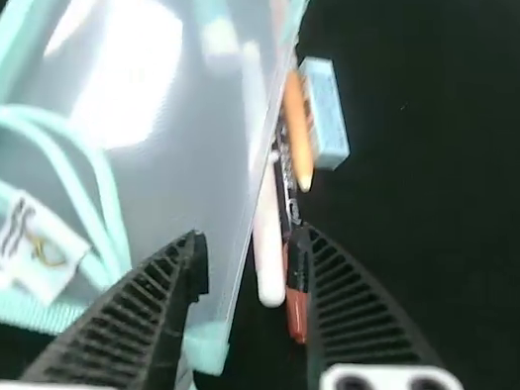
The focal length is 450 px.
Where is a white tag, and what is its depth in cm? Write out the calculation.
Pixel: (35, 246)
Edge pixels: (5, 222), (71, 277)
Apparent size = √((71 − 5)² + (277 − 222)²) = 86 px
Real size ≈ 3.3 cm
Distance = focal length × real size / apparent size = 450 × 3.3 / 86 = 17.3 cm
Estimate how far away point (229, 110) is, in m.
0.229
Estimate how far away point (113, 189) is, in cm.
17.7
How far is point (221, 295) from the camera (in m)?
0.186
